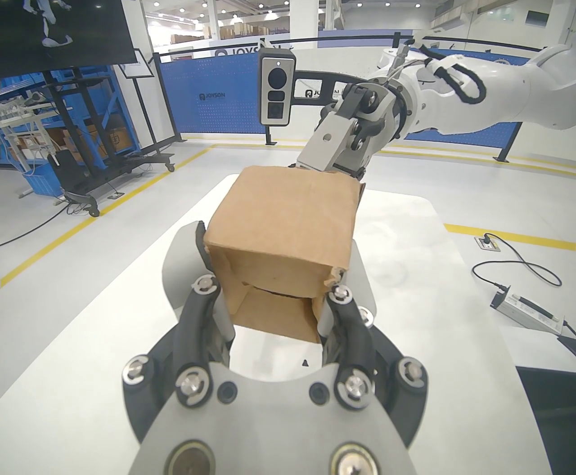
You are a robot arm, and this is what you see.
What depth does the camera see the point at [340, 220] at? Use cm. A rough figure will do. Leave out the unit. 11
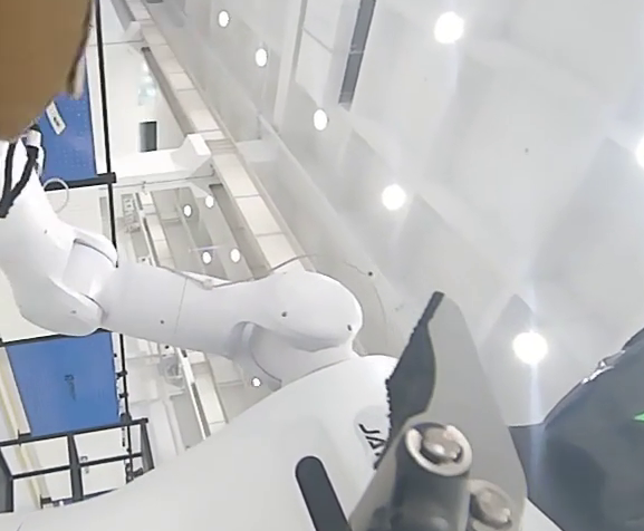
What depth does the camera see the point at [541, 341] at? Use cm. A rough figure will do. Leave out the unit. 474
